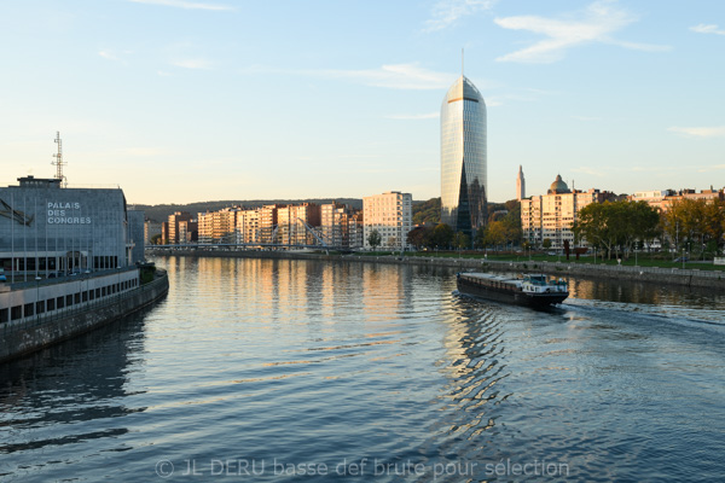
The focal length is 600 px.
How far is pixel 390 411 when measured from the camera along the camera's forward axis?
28797mm

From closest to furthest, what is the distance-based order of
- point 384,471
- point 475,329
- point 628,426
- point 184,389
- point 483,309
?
point 384,471 → point 628,426 → point 184,389 → point 475,329 → point 483,309

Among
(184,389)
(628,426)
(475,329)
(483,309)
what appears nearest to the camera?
(628,426)

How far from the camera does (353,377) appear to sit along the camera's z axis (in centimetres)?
3572

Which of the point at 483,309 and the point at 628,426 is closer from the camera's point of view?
the point at 628,426

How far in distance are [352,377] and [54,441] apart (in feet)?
52.9

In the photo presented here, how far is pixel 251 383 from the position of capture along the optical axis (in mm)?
34531

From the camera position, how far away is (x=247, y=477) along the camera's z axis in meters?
21.5

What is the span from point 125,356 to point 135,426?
1795 centimetres

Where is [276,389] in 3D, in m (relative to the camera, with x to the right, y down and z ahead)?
(-4.75, 8.13, 33.09)

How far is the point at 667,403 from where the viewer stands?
2959 centimetres

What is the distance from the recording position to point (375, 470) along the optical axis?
21938 millimetres

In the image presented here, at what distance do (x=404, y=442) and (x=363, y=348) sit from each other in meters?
20.6

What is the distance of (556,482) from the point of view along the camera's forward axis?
68.3ft

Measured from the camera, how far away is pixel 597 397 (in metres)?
31.0

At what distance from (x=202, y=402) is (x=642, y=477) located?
20.2 metres

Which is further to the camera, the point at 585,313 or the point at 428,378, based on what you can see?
the point at 585,313

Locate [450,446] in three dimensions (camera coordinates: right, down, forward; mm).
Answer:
(3515, 8218, 24172)

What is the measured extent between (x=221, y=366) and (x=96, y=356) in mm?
11367

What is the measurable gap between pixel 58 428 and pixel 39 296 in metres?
25.5

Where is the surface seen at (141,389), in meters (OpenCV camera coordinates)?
(-12.32, 8.27, 33.66)

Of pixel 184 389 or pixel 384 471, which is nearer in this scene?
pixel 384 471

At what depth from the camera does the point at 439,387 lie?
33.3m
